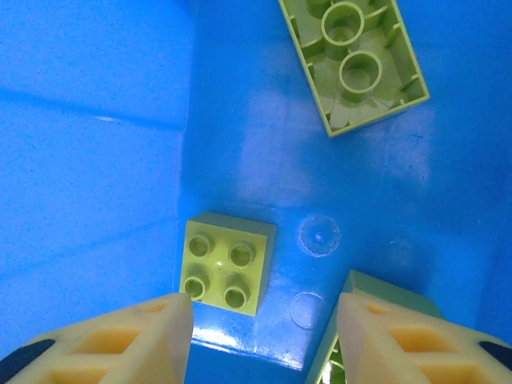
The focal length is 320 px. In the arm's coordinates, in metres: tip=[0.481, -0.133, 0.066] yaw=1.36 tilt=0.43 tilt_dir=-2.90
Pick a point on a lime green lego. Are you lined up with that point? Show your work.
Lime green lego: pixel (353, 44)
Where the gripper would land: (282, 270)
Error right in the image ≈ 0.027 m
Error up in the image ≈ 0.085 m
Image right, in the arm's axes = (cos(yaw), sin(yaw)) = (cos(1.36), sin(1.36)) = (0.209, 0.978)
Image up, in the arm's axes = (-sin(yaw), cos(yaw)) = (-0.978, 0.209)
Move = error right * image right + error up * image up = 0.027 * (0.209, 0.978) + 0.085 * (-0.978, 0.209) = (-0.077, 0.044) m
Goal = tip + move = (0.481, -0.133) + (-0.077, 0.044) = (0.404, -0.089) m
Distance to move = sqrt((-0.077)^2 + 0.044^2) = 0.089 m
Lined up (within 0.02 m)? 0.089 >= 0.02, so no
